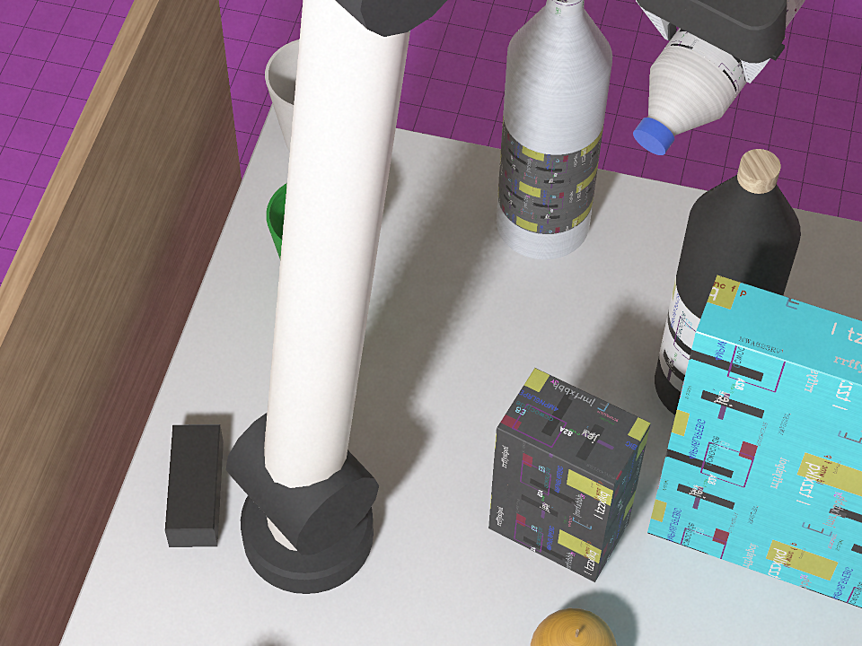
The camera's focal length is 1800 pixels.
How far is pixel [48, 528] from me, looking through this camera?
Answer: 5.0ft
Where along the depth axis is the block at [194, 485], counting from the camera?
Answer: 4.9ft
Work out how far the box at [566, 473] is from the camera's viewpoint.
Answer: 4.5ft
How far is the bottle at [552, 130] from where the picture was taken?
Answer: 5.0ft
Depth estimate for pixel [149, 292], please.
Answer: 5.5ft
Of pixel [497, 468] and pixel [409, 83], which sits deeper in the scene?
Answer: pixel [409, 83]
